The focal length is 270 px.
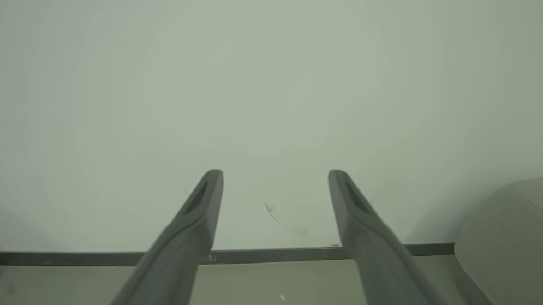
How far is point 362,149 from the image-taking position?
0.608 metres

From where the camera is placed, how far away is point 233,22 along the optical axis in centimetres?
47.2

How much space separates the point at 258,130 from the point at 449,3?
443 millimetres

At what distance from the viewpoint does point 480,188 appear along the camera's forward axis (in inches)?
27.10

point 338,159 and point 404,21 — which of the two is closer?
point 404,21

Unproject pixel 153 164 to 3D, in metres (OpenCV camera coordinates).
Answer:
(-0.258, 0.026, 0.591)

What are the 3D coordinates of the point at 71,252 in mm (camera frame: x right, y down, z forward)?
(-509, 256, 688)

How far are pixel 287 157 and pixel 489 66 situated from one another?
1.550 feet

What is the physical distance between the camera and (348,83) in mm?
534

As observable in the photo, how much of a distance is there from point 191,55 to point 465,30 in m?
0.535

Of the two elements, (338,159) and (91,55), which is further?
(338,159)

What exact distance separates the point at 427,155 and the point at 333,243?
335 millimetres

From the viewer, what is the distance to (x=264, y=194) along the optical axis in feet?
2.126

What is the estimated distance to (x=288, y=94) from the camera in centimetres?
53.8

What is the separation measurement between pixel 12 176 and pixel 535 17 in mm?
1152

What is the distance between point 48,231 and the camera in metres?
0.655

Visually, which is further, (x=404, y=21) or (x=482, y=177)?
(x=482, y=177)

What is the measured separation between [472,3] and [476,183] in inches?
17.66

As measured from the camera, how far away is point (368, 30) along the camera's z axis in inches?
19.27

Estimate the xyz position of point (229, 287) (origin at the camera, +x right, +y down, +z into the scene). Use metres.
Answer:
(-0.103, 0.331, 0.670)

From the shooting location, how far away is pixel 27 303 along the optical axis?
0.595m
